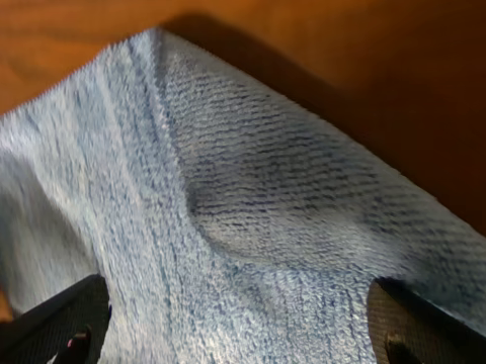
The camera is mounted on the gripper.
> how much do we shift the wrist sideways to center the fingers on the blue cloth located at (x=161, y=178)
left 2.9cm
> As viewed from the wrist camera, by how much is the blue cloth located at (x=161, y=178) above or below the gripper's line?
up 1.9cm
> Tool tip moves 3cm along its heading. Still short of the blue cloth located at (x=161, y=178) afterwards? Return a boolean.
true
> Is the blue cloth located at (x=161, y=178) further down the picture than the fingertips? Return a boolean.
false
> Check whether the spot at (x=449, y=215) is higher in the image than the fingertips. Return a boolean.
true
